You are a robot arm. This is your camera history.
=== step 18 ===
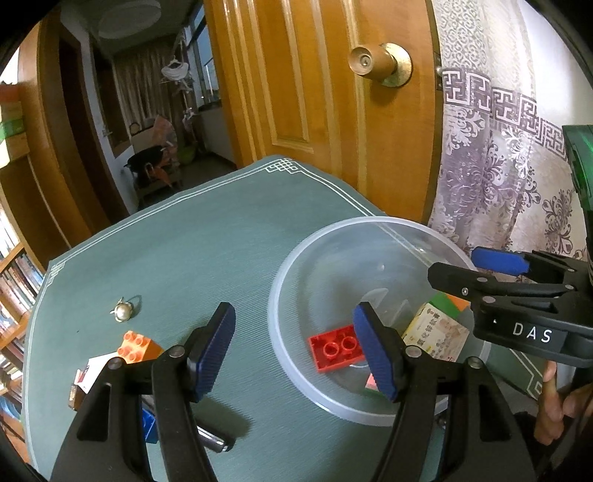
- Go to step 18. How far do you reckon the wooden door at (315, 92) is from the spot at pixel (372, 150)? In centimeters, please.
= 17.5
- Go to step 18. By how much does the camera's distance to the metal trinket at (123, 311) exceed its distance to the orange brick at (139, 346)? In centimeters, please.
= 8.2
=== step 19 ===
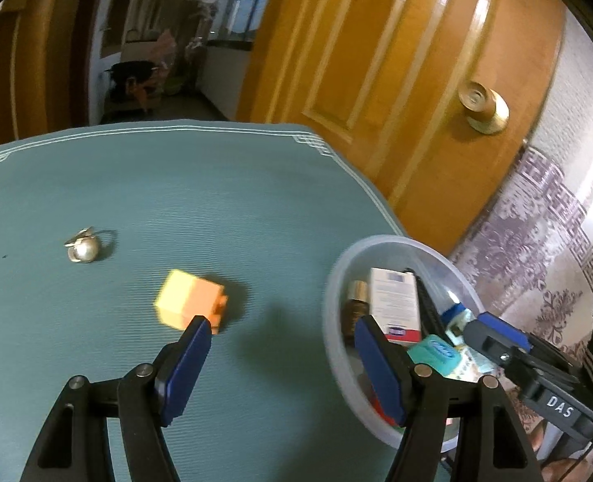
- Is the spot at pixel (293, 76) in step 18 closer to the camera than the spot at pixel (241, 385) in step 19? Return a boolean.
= false
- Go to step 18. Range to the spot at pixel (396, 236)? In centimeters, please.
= 26.3
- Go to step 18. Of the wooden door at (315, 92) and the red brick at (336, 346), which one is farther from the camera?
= wooden door
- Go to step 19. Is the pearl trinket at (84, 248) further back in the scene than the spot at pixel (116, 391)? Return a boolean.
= true
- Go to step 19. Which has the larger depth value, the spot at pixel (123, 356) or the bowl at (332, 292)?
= bowl at (332, 292)
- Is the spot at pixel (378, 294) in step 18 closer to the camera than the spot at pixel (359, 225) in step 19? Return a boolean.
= true
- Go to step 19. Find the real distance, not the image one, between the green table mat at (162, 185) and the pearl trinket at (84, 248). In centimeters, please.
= 13.3
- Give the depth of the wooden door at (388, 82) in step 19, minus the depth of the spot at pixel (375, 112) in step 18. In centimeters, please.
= 7.6
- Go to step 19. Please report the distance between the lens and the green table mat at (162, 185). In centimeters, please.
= 26.6
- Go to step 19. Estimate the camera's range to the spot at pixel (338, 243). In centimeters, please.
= 29.4
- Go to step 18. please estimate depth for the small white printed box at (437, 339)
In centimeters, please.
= 14.1
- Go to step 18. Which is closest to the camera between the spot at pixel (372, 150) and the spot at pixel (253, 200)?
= spot at pixel (372, 150)
